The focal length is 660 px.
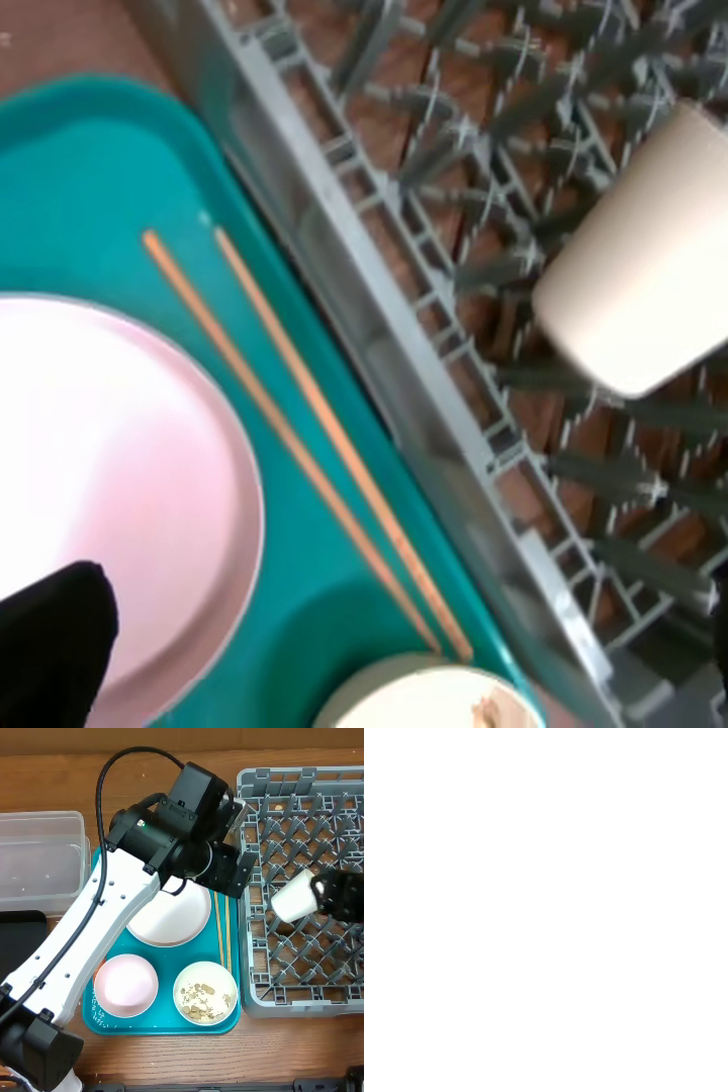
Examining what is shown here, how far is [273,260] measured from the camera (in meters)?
0.294

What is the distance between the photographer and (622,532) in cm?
34.1

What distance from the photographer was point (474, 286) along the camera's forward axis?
0.288 meters

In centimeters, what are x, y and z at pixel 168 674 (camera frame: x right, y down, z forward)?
(-8.3, 13.3, 28.7)

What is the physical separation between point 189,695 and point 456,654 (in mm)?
126

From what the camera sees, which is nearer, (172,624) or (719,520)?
(172,624)

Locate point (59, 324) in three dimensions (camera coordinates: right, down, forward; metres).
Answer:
(-0.124, -0.016, 0.279)

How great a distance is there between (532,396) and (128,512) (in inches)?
7.76

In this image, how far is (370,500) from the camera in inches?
12.33

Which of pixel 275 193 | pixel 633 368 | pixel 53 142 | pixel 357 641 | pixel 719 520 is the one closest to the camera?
pixel 633 368

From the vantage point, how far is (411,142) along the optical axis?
1.010ft

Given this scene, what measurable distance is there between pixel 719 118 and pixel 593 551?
247 mm

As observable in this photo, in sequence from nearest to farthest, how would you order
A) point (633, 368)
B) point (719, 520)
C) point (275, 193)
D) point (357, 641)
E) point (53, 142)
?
1. point (633, 368)
2. point (275, 193)
3. point (53, 142)
4. point (357, 641)
5. point (719, 520)

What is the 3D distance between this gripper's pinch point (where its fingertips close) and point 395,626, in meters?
0.244

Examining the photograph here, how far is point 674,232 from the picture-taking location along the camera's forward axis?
0.635ft

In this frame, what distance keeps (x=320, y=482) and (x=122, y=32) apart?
219 millimetres

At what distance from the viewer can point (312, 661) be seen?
312 mm

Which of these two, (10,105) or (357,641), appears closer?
(10,105)

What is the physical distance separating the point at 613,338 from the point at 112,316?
19.8 centimetres

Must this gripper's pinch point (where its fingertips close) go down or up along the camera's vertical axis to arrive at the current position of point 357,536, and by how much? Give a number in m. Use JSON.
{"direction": "down", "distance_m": 0.048}

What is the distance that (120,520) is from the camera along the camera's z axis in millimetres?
291

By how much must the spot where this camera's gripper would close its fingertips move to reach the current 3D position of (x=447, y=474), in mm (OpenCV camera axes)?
(27, 10, 165)

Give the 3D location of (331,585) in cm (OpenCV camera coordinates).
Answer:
(-1.5, 10.5, 31.3)

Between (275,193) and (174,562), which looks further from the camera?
(174,562)

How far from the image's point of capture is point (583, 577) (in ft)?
1.067

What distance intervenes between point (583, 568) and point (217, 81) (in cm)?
27.8

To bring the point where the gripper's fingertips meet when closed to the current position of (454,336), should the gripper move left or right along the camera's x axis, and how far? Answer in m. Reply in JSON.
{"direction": "right", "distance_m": 0.037}
